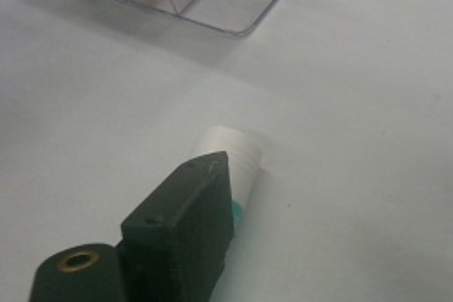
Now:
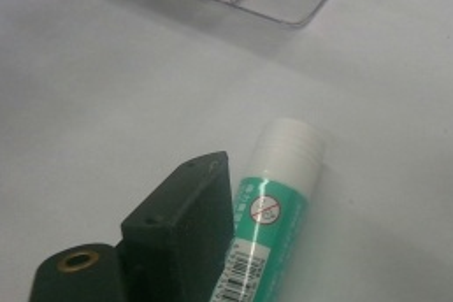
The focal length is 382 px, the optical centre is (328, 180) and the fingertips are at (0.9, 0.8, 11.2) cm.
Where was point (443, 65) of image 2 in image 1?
[385, 69]
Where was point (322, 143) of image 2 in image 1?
[257, 150]
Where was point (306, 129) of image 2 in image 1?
[241, 137]
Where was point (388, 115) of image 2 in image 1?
[329, 119]
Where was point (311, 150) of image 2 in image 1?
[246, 157]
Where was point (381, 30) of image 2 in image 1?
[324, 37]
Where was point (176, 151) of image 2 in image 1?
[117, 163]
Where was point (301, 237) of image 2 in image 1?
[237, 242]
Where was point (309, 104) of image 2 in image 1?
[252, 111]
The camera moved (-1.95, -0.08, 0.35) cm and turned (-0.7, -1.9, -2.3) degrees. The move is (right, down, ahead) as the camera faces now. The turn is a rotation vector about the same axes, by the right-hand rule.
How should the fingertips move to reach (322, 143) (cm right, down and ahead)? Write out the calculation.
Match in image 1: (257, 150)
Lens distortion: small
Without the rotation = (257, 150) rotated by (0.7, 1.9, 2.3) degrees = (271, 143)
Shift in x = 271 - 322 = -51 px
Pixels from centre = 271 - 328 = -57 px
Depth = (focal length × move right - pixels from centre × move ahead) / shift = (382 × (-1.95) - (-57) × 0.35) / (-51) = (-744.9 - (-19.95)) / (-51) = -724.95 / (-51) = 14.2 cm
Right of the camera = (x - centre x) × depth / focal length = (322 - 328) × 14.2 / 382 = -0.2 cm
Down from the camera = (y - centre y) × depth / focal length = (143 - 180) × 14.2 / 382 = -1.4 cm
From the fingertips = (right, down, depth) - fingertips = (-0.2, -1.4, 14.2) - (0.9, 0.8, 11.2) = (-1.1, -2.2, 3.0) cm
Would closing now pinch that exact spot? no
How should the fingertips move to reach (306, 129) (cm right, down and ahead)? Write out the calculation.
Match in image 1: (241, 137)
Lens distortion: small
Without the rotation = (241, 137) rotated by (0.7, 1.9, 2.3) degrees = (256, 129)
Shift in x = 256 - 306 = -50 px
Pixels from centre = 256 - 328 = -72 px
Depth = (focal length × move right - pixels from centre × move ahead) / shift = (382 × (-1.95) - (-72) × 0.35) / (-50) = (-744.9 - (-25.2)) / (-50) = -719.7 / (-50) = 14.4 cm
Right of the camera = (x - centre x) × depth / focal length = (306 - 328) × 14.4 / 382 = -0.8 cm
Down from the camera = (y - centre y) × depth / focal length = (129 - 180) × 14.4 / 382 = -1.9 cm
From the fingertips = (right, down, depth) - fingertips = (-0.8, -1.9, 14.4) - (0.9, 0.8, 11.2) = (-1.7, -2.7, 3.2) cm
Would closing now pinch that exact spot? no
